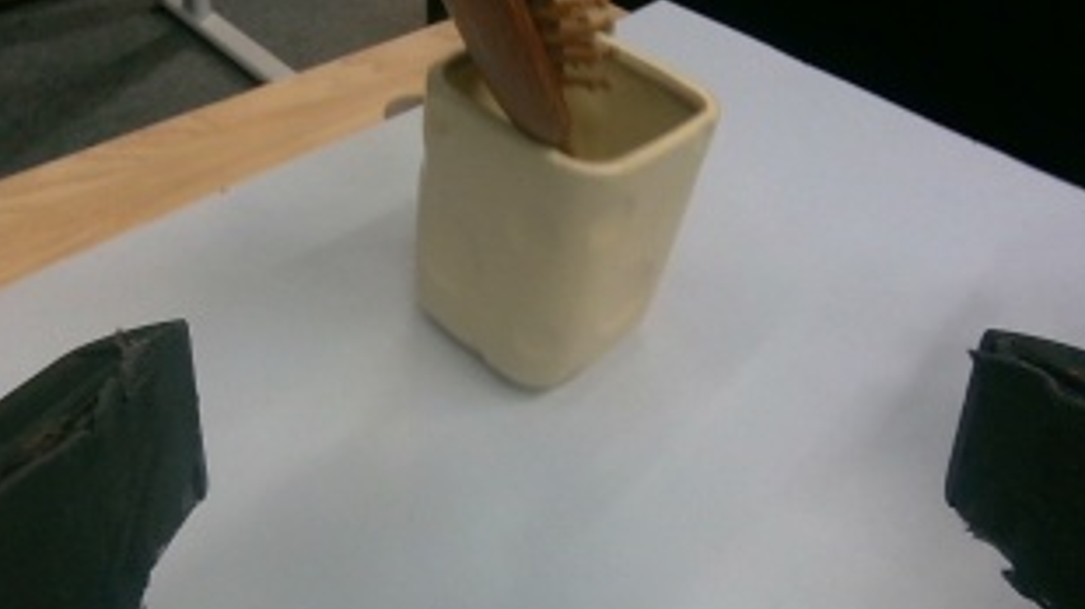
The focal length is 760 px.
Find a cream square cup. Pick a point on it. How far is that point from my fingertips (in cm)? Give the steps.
Where the fingertips would meet: at (568, 376), depth ≈ 11.4 cm
Cream square cup: at (547, 229), depth ≈ 24.2 cm
Forward = object depth - fingertip depth = 24.2 - 11.4 = 12.8 cm
Right of the fingertips ≈ 0.4 cm
Down from the fingertips ≈ -3.8 cm
Distance = √(forward² + right² + down²) = √(12.8² + 0.4² + (-3.8)²) = 13.4 cm
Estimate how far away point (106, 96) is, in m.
1.485
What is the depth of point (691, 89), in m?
0.266
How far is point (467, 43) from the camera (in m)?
0.214
